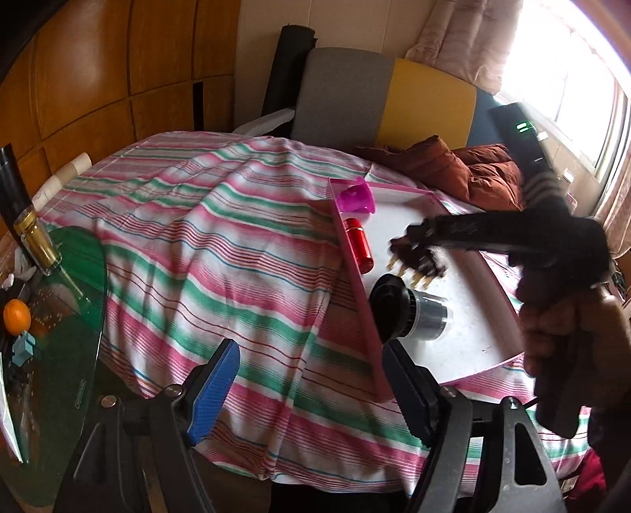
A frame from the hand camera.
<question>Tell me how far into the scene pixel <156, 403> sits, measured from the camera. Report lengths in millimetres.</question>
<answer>62</answer>
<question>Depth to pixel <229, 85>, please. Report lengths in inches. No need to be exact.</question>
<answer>40</answer>
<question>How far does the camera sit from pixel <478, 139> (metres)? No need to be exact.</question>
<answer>0.72</answer>
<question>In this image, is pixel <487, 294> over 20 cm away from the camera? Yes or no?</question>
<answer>Yes.</answer>
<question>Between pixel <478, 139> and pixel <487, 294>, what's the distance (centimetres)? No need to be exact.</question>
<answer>90</answer>
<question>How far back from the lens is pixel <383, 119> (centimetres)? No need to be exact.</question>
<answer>82</answer>
